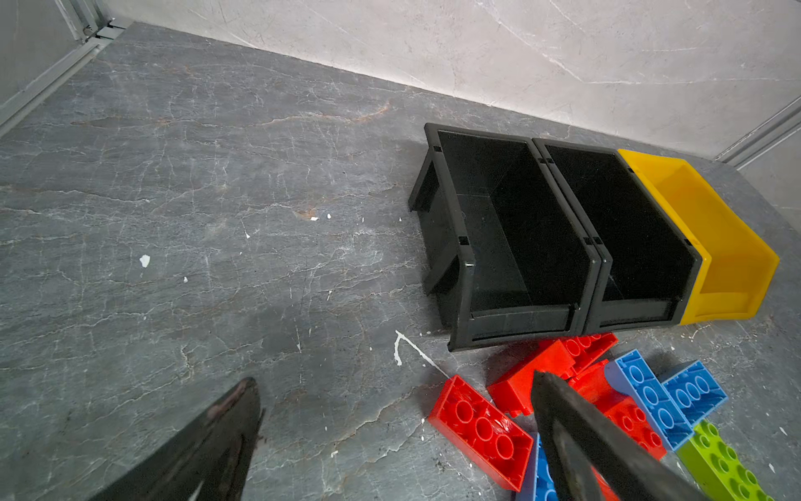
Question: Making a two-panel strip of the red lego at (465, 418) and the lime green brick at (719, 472) arranged as they are in the photo, which panel goes on the right, the red lego at (465, 418) or the lime green brick at (719, 472)? Answer in JSON.
Answer: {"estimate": "the lime green brick"}

Question: Which half of the photo should I crop off to remove the lime green brick at (719, 472), left or right? Answer in JSON.
Answer: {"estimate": "right"}

Question: After a vertical flip (top swapped with bottom), which half of the image would the part of the yellow bin at (724, 228) be in, left or right? Answer in JSON.
Answer: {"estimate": "right"}

